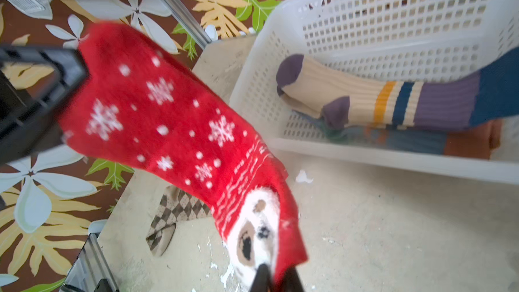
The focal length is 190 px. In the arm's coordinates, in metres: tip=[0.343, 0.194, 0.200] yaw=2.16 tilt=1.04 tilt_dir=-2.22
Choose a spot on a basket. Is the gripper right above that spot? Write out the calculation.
Basket: at (425, 36)
Going straight down, the gripper lands at: (347, 275)
Offset right in the picture ≈ 0.165 m
Offset up in the picture ≈ 0.292 m
Picture right, in the arm's axes = (cos(yaw), sin(yaw)) = (cos(2.16), sin(2.16)) = (-0.556, 0.831)
Picture up, in the arm's axes = (-sin(yaw), cos(yaw)) = (-0.831, -0.556)
Move = offset right * picture right + offset up * picture up = 0.165 * (-0.556, 0.831) + 0.292 * (-0.831, -0.556) = (-0.334, -0.025) m
Target = tip + move = (0.343, 0.194) + (-0.334, -0.025) = (0.009, 0.169) m
Length of the move = sqrt((-0.334)^2 + (-0.025)^2) = 0.335 m
Lined up (within 0.02 m)? 0.335 >= 0.02, so no
